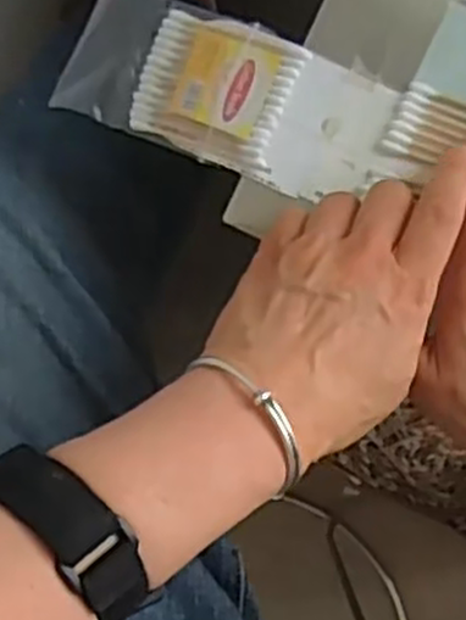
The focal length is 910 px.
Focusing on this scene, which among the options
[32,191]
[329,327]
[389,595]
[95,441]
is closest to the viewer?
[95,441]

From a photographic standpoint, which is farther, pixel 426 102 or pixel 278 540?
pixel 278 540

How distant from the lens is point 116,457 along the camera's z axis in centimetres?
31.4

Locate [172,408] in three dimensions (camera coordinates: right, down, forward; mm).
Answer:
(-22, 36, 330)

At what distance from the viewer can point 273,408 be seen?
33.4cm

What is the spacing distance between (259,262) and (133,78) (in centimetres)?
12.3

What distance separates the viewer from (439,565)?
86.1cm

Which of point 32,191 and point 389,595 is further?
point 389,595

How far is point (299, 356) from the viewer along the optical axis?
1.151ft

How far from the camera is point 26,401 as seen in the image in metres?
0.43

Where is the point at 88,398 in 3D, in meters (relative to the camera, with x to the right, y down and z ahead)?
(-0.071, 0.044, 0.449)

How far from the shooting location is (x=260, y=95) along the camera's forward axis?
1.370ft

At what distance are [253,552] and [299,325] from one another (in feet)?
1.88

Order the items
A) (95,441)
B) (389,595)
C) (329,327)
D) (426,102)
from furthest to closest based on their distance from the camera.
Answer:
(389,595) → (426,102) → (329,327) → (95,441)

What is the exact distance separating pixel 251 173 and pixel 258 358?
0.11 meters

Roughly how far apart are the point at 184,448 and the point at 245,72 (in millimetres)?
187

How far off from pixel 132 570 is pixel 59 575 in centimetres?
2.6

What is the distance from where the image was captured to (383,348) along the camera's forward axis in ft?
1.18

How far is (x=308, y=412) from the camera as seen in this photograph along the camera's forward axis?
0.35 meters

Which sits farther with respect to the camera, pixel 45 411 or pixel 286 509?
pixel 286 509

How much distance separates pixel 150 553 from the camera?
0.31 meters

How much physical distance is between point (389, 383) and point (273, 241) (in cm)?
7.8

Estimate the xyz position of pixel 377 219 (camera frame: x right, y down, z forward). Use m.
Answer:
(0.060, -0.037, 0.380)
